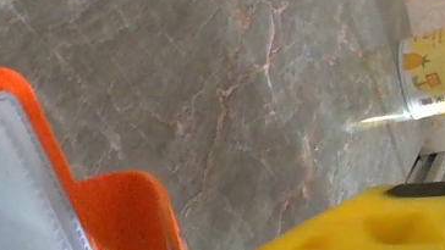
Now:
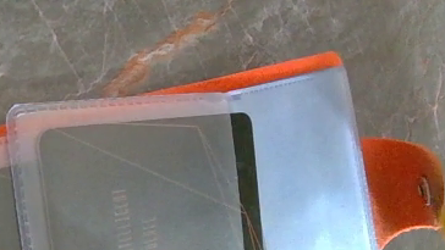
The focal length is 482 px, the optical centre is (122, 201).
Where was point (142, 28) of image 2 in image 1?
out of view
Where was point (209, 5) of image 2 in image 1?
out of view
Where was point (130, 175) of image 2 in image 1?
out of view
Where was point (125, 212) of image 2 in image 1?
out of view
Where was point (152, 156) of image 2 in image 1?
out of view
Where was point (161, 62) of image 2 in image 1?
out of view
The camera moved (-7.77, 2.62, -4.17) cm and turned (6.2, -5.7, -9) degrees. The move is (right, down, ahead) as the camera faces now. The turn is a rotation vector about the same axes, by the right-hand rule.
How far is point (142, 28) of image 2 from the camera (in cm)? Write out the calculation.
Same point in image 1: out of view, so can't triangulate
Estimated depth ≈ 12.0 cm
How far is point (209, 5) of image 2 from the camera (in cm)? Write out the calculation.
Same point in image 1: out of view, so can't triangulate
Estimated depth ≈ 13.9 cm
